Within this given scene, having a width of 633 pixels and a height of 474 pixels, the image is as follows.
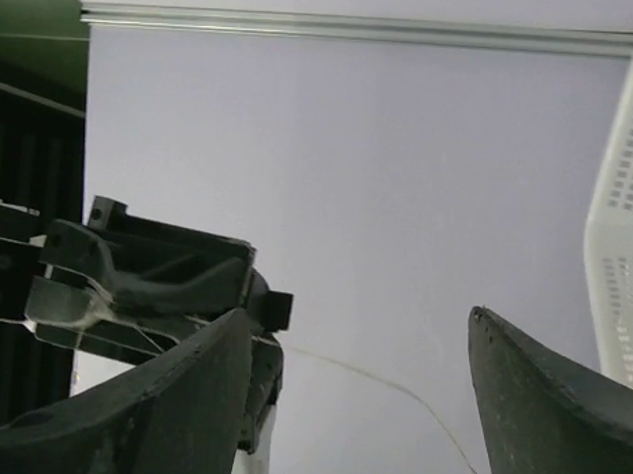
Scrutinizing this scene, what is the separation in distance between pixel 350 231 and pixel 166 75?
1.418 ft

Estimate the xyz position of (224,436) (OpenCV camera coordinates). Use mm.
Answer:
(-20, 44, 119)

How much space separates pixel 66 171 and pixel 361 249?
6.844ft

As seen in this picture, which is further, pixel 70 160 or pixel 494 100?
pixel 70 160

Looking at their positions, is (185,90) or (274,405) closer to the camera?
(274,405)

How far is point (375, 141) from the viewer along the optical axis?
883mm

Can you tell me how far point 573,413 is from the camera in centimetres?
7.3

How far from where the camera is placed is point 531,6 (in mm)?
723

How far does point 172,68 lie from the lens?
0.974m

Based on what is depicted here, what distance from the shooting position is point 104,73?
101.4 centimetres

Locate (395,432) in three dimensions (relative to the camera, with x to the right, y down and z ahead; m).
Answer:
(0.132, 0.327, 0.877)

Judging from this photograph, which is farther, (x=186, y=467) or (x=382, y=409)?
(x=382, y=409)

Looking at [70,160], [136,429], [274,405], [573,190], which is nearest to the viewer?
[136,429]

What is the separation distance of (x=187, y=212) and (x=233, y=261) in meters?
0.750

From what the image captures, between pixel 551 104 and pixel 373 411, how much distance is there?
22.61 inches

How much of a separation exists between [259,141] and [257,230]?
0.152m

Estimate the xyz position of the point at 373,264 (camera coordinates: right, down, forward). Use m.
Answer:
(0.096, 0.046, 0.886)

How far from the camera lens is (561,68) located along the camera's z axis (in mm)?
804

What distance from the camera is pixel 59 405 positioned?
0.085m

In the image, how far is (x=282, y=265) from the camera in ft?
3.042

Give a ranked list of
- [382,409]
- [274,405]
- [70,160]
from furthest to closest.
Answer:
[70,160], [382,409], [274,405]

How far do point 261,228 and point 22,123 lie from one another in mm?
1831

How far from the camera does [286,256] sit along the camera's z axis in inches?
36.44
